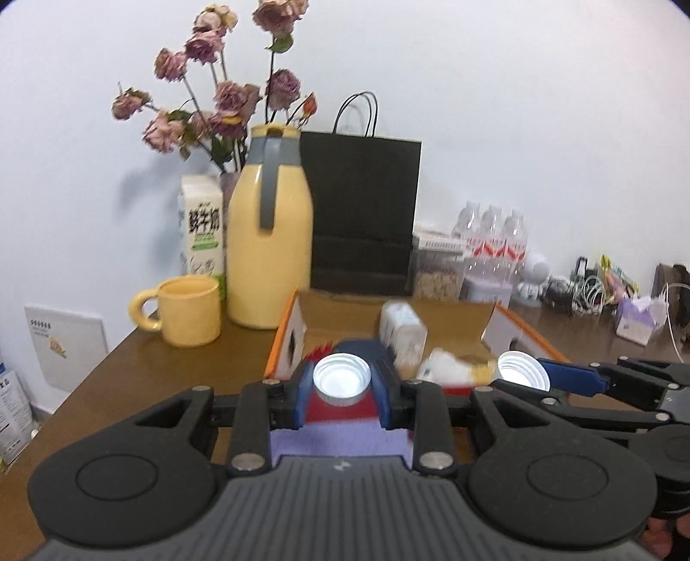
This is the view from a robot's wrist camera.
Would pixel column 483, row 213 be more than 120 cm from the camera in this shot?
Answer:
no
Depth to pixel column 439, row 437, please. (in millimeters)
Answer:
I'd estimate 69 mm.
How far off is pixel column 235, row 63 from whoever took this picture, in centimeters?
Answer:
Roughly 57.2 cm from the viewpoint.
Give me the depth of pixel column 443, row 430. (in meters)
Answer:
Roughly 0.072 m from the viewpoint.
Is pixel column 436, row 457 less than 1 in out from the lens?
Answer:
no
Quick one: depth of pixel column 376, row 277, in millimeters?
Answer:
Close to 621 mm.
